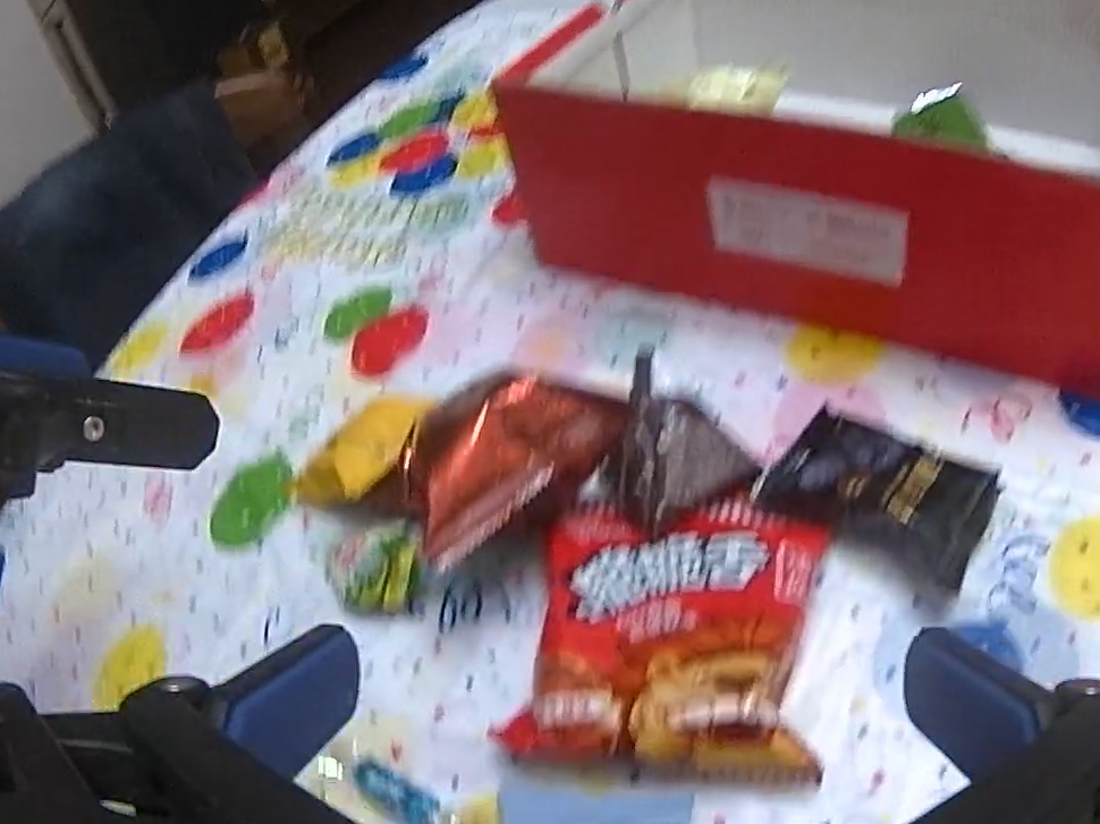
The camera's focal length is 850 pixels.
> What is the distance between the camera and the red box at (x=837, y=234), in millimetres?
314
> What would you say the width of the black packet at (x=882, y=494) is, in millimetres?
40
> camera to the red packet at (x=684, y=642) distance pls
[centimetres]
24.8
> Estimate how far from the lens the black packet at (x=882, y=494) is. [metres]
0.271
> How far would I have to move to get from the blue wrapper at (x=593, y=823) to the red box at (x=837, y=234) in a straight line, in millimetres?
228
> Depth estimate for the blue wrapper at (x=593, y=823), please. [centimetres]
23.4
